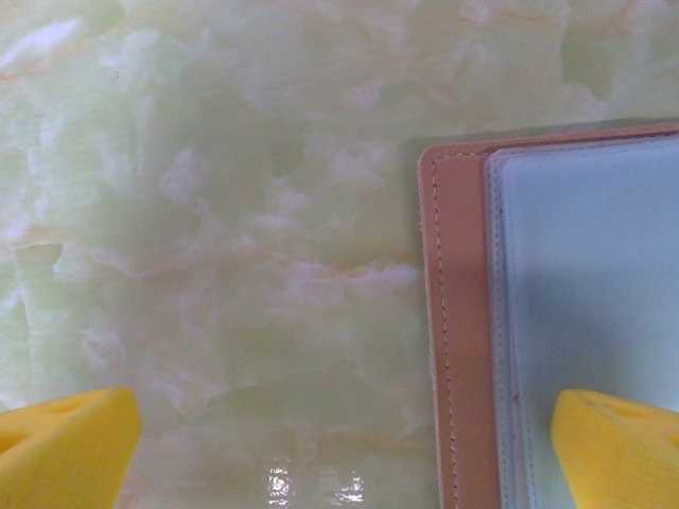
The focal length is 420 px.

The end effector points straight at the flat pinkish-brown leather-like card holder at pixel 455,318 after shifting 28mm to the right and 6mm up.
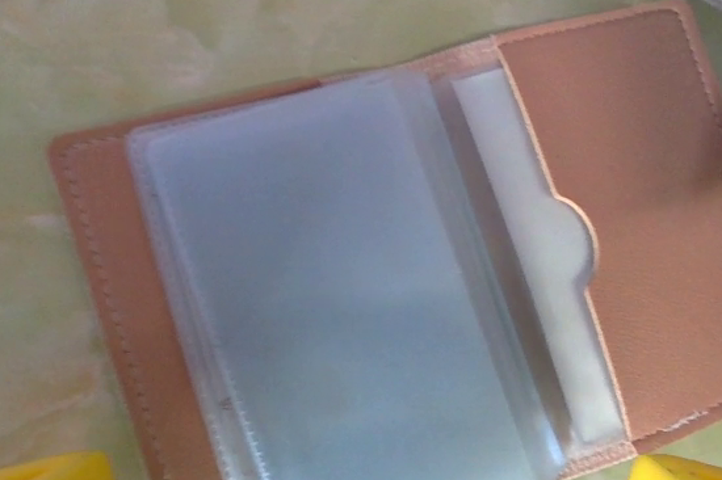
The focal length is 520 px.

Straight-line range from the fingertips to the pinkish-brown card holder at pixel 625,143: 102mm.
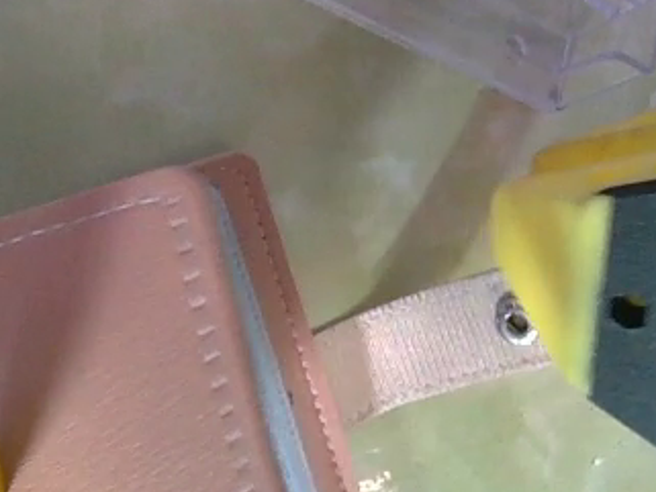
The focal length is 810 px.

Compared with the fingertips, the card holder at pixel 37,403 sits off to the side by 45mm to the left.
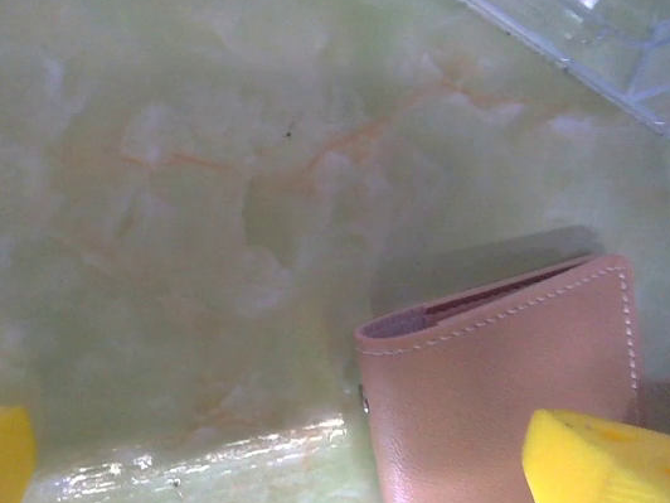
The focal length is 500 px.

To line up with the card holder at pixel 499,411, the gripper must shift right.
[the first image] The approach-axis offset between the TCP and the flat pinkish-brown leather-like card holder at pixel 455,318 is 16mm.
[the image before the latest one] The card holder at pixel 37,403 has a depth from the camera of 100mm.
